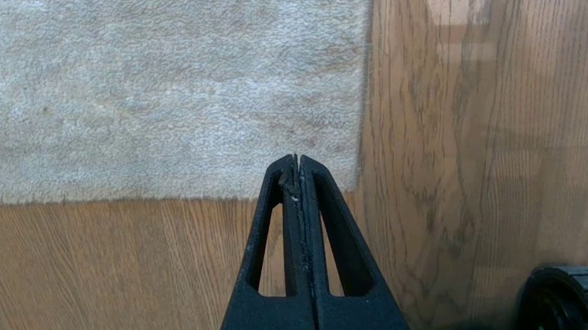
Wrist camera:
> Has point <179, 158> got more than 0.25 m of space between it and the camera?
yes
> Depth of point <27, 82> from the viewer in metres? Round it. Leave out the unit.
0.42
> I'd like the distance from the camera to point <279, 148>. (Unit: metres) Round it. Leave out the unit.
0.44
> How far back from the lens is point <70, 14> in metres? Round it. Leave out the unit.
0.40
